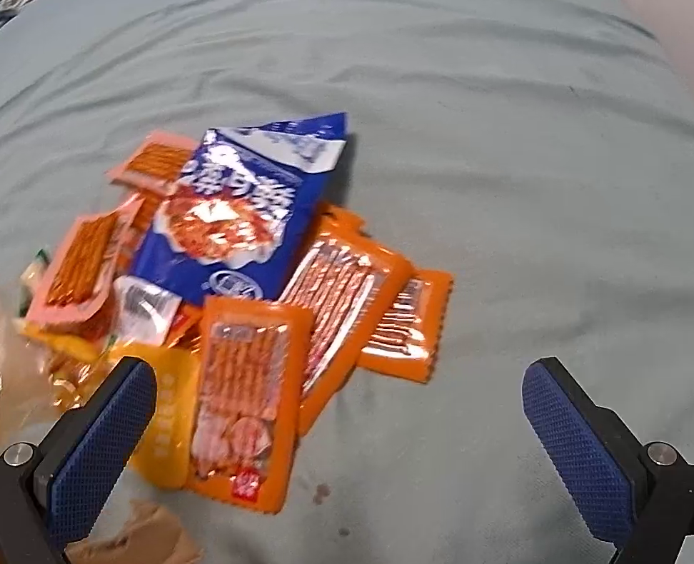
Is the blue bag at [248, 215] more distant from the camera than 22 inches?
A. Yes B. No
B. No
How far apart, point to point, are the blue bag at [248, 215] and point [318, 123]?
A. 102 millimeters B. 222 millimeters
A. 102 millimeters
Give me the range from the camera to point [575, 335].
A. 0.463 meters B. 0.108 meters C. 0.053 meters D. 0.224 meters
D. 0.224 meters
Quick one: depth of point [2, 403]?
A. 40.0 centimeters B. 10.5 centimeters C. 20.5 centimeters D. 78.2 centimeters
C. 20.5 centimeters
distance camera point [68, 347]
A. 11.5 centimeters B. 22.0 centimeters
B. 22.0 centimeters
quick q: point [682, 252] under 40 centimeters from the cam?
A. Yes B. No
A. Yes
